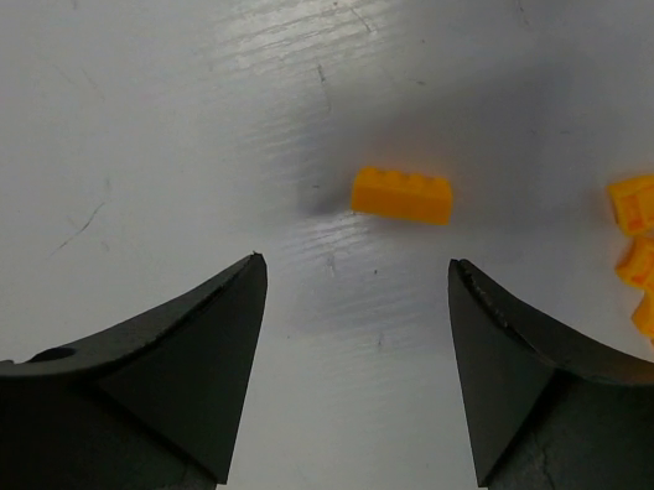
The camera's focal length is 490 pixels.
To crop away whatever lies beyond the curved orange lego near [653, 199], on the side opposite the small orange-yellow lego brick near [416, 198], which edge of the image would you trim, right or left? right
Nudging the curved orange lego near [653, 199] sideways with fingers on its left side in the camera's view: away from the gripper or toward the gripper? away from the gripper
